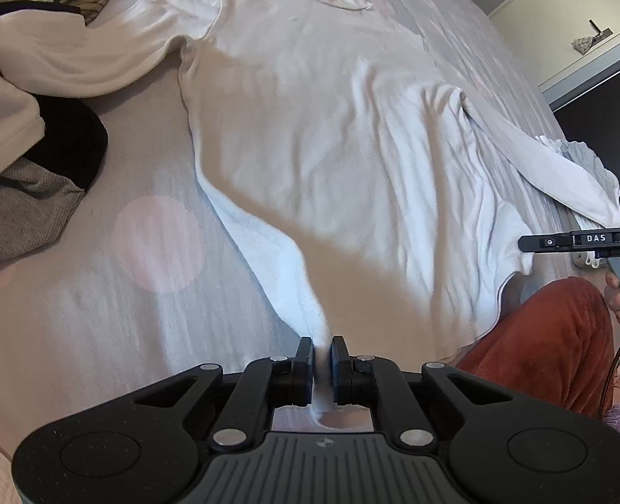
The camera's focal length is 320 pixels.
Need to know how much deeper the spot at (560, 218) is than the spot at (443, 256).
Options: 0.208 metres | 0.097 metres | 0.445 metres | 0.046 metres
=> 0.208 metres
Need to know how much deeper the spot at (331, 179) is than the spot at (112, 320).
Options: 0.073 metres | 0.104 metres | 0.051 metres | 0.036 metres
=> 0.104 metres
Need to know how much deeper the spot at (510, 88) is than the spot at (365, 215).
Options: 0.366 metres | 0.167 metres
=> 0.366 metres
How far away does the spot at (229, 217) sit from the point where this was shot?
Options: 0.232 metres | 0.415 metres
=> 0.232 metres
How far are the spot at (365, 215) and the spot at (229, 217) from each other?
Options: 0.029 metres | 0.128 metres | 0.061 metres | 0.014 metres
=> 0.128 metres
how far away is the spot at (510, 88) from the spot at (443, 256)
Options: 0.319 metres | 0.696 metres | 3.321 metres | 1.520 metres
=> 0.696 metres
